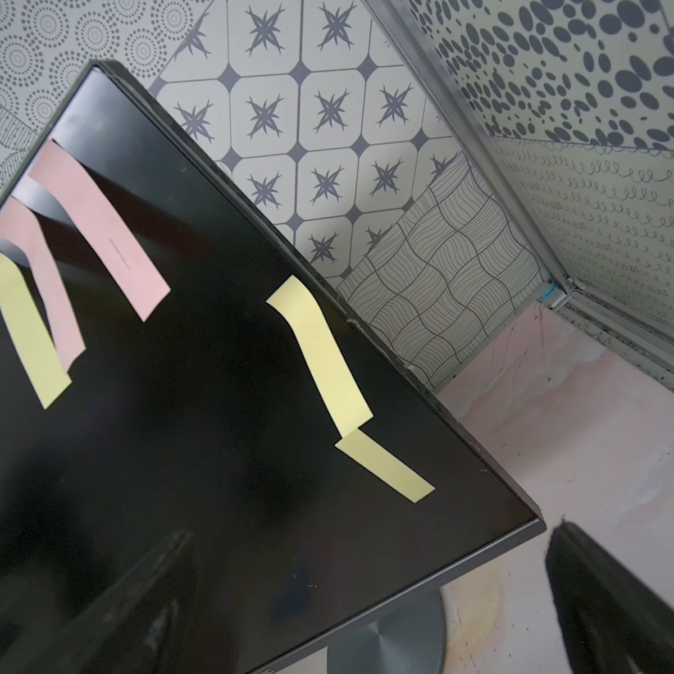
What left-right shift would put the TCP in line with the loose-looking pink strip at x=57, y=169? 13 cm to the left
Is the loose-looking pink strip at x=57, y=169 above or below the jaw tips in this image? Above
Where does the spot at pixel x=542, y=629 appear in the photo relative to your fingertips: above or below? Below
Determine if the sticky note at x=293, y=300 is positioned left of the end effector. Yes
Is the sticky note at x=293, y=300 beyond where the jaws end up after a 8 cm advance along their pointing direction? Yes
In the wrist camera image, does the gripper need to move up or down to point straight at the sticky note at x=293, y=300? Up
